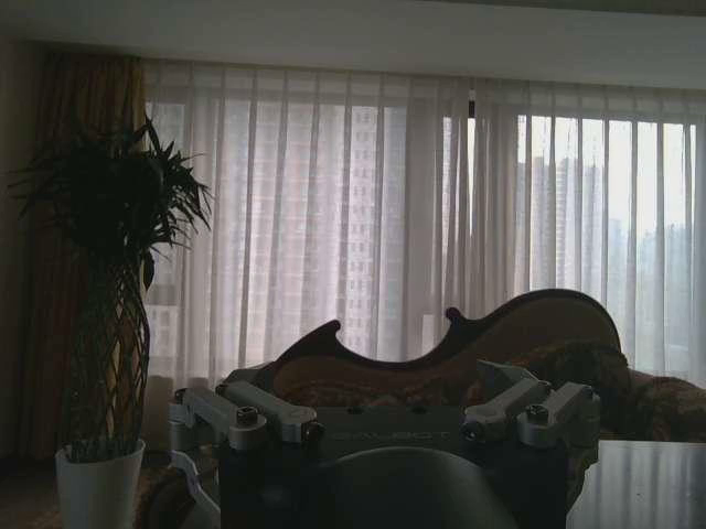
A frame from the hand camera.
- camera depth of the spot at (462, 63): 234 cm
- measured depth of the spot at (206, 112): 260 cm
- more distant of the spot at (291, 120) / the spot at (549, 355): The spot at (291, 120)
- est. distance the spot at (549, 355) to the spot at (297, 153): 176 cm
